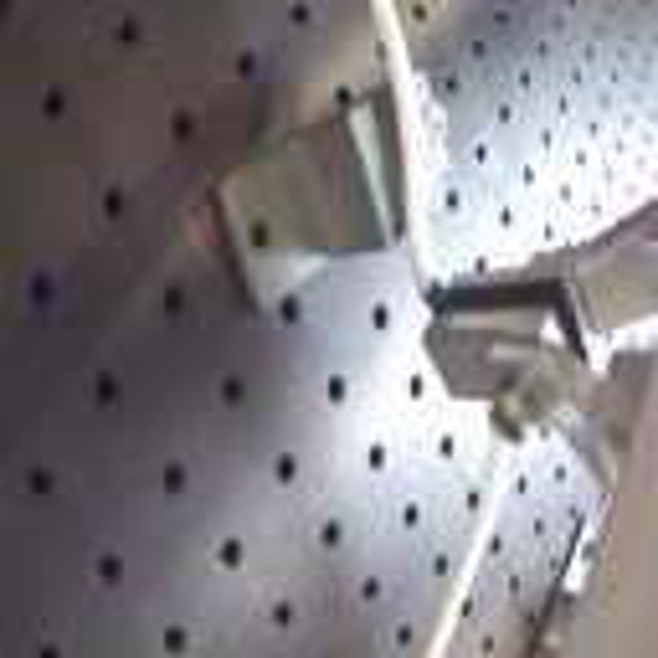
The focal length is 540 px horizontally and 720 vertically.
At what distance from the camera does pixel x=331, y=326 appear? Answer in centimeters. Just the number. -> 16.6
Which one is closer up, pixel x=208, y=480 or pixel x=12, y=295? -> pixel x=12, y=295
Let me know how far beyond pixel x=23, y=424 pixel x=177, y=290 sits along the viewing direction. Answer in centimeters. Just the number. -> 2.5
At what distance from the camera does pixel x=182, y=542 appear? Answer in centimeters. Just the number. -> 13.7
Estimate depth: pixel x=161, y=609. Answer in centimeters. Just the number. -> 13.3
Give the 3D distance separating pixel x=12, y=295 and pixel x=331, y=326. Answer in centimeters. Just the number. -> 9.2
